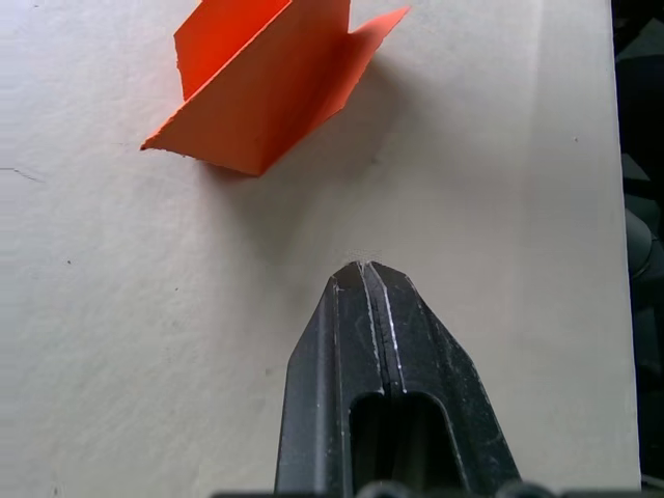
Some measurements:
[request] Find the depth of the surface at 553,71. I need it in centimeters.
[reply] About 22.9 centimeters.
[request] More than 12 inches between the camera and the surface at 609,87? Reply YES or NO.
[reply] NO
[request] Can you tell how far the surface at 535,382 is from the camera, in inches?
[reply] I'd estimate 5.3 inches.
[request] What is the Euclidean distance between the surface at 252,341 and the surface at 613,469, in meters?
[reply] Roughly 0.120 meters in a straight line.
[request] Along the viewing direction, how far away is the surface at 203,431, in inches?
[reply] 4.2 inches, roughly.
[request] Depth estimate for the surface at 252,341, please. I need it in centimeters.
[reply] Somewhere near 12.1 centimeters.
